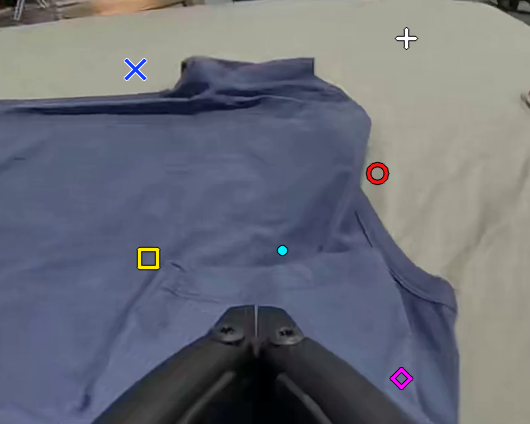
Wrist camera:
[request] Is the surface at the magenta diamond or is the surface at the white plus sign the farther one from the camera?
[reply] surface at the white plus sign
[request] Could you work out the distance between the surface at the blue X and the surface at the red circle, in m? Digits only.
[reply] 0.450
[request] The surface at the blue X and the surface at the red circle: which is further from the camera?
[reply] surface at the blue X
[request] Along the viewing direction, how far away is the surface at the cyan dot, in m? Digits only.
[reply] 0.301
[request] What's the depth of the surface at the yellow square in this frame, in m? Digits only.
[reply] 0.300
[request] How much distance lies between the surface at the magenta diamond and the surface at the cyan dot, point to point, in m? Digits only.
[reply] 0.132
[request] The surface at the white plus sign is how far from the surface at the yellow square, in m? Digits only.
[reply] 0.652
